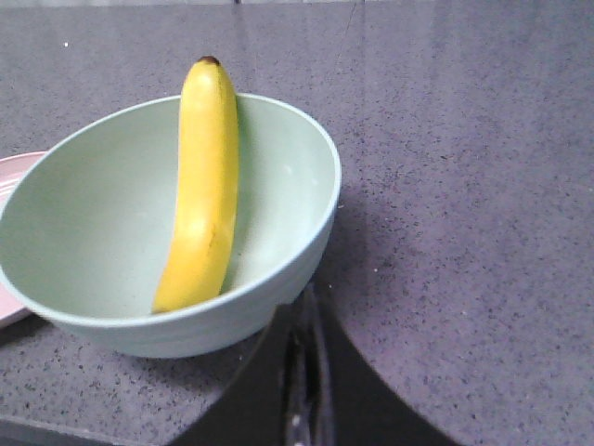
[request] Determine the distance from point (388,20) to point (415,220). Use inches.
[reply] Around 14.7 in.
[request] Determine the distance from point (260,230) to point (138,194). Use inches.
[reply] Around 3.8 in.
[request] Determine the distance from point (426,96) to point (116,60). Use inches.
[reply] Around 16.1 in.
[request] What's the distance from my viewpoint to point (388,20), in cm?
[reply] Around 62.0 cm.
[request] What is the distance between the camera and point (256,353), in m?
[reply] Around 0.088 m.
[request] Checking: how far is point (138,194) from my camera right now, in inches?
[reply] Around 13.9 in.
